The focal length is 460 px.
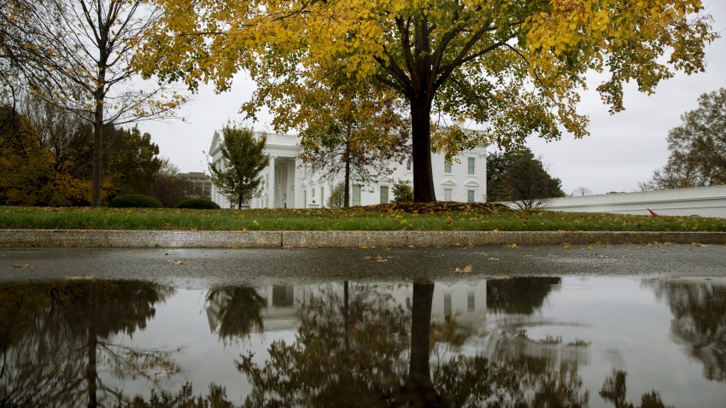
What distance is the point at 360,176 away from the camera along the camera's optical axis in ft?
125

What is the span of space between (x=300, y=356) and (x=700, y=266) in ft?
20.3

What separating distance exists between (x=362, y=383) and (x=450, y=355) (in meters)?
0.59

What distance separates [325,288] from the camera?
4.32m

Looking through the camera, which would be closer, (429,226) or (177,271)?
(177,271)

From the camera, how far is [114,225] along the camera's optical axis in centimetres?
873

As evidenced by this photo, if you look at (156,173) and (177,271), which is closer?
(177,271)

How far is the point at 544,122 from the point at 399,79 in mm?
6544

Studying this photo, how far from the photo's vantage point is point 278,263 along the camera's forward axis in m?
6.00

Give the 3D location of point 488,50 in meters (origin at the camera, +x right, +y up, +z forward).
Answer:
(4.15, 5.08, 15.17)

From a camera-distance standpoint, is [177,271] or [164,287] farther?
[177,271]

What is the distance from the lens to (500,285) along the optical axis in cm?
449

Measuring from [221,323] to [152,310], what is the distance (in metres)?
0.69

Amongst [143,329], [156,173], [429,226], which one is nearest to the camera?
[143,329]

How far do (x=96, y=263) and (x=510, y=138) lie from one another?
664 inches

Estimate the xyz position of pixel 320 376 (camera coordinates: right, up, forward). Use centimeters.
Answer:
(-19, -80, 211)

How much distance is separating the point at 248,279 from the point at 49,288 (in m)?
1.73

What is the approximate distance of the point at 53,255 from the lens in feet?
21.5

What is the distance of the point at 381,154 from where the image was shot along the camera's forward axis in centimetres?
2944

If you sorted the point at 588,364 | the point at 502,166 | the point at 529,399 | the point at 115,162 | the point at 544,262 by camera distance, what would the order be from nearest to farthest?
the point at 529,399, the point at 588,364, the point at 544,262, the point at 115,162, the point at 502,166

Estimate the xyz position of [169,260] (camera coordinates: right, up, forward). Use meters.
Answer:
(-2.61, -0.77, 6.18)

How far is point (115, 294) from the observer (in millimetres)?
3852

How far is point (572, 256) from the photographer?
7246 mm
